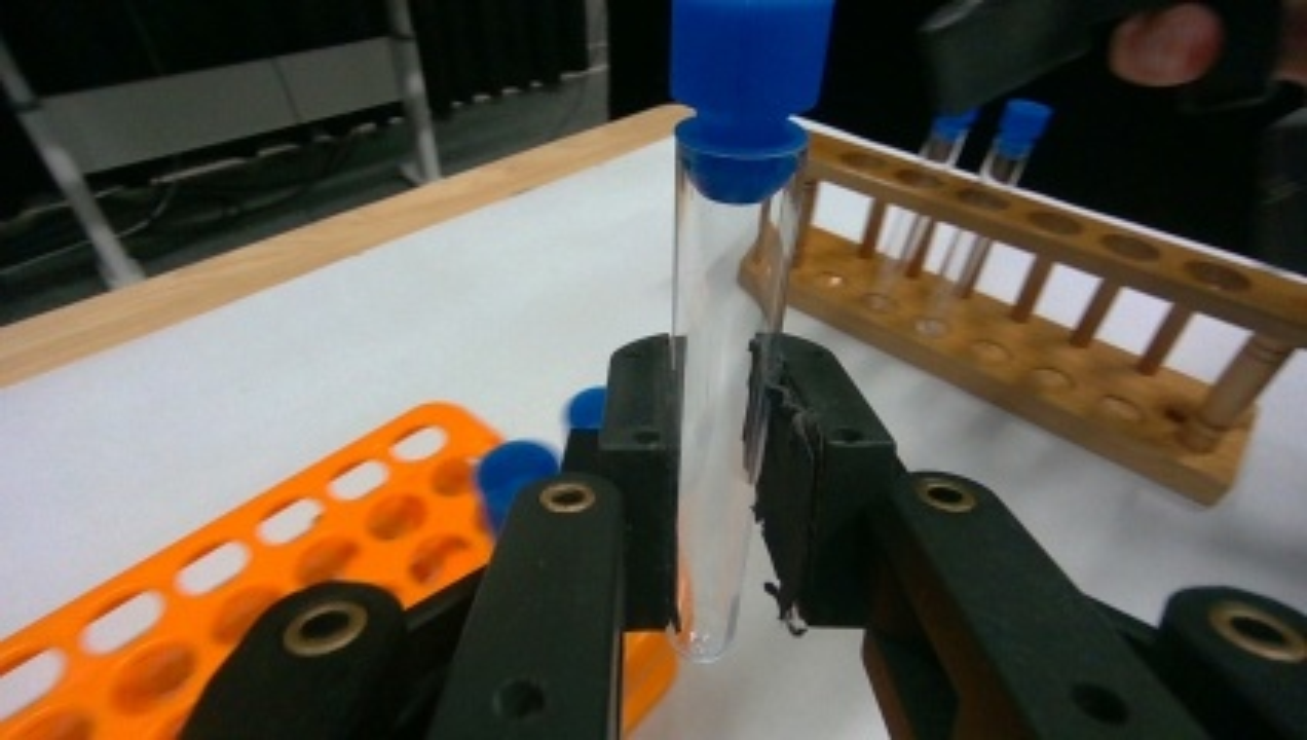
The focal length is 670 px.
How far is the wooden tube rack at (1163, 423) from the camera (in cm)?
29.5
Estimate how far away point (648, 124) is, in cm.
63.5
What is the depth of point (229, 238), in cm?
162.1
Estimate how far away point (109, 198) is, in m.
1.718
